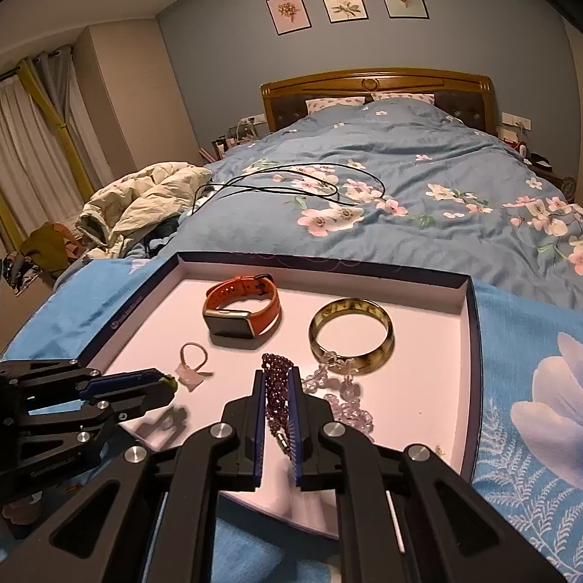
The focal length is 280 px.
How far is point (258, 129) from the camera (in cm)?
211.2
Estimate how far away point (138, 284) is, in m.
0.328
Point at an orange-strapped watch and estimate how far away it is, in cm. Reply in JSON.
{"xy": [224, 322], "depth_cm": 21.3}
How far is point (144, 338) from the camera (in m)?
0.251
